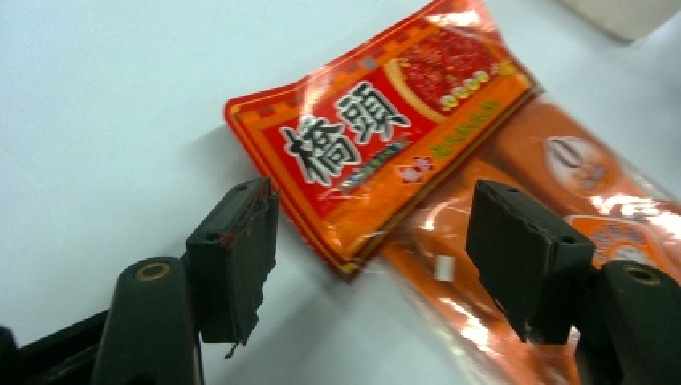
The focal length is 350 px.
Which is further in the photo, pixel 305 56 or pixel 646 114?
pixel 646 114

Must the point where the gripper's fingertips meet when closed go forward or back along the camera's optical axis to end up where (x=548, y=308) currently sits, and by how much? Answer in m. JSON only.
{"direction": "back", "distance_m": 0.041}

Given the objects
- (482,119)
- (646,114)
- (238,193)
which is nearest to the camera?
(238,193)

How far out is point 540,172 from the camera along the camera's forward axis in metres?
0.165

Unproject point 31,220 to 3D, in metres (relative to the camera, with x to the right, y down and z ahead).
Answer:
(-0.118, 0.010, 0.131)

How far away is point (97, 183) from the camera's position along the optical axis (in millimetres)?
143

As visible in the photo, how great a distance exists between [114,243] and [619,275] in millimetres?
155

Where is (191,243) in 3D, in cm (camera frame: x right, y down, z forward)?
(-2.9, 1.0, 6.8)

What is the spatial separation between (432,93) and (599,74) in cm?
16.3

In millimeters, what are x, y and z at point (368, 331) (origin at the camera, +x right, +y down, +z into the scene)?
(11, 55, 137)

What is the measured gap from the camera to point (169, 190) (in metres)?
0.148

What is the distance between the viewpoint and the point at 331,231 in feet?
0.467

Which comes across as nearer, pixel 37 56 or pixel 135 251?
pixel 135 251

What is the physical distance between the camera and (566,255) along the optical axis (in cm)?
6.9

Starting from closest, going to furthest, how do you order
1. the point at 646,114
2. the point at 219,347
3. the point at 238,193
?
the point at 238,193 < the point at 219,347 < the point at 646,114

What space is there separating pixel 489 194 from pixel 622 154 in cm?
18.8

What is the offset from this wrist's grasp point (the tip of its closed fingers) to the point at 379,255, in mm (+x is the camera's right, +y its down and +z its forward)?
(7, 19, 32)

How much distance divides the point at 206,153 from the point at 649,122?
0.289 m

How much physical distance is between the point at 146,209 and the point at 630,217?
216 millimetres

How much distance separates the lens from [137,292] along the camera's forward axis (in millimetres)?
61

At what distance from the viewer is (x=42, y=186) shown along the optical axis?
5.44 inches

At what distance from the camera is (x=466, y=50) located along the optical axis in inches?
7.91

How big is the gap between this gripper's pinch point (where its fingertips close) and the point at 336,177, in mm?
43

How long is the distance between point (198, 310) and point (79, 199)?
4.08 inches

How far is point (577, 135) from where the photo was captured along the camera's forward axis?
0.586 ft

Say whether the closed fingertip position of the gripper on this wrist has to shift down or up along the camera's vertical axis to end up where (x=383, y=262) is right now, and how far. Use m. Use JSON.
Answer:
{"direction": "down", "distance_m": 0.022}
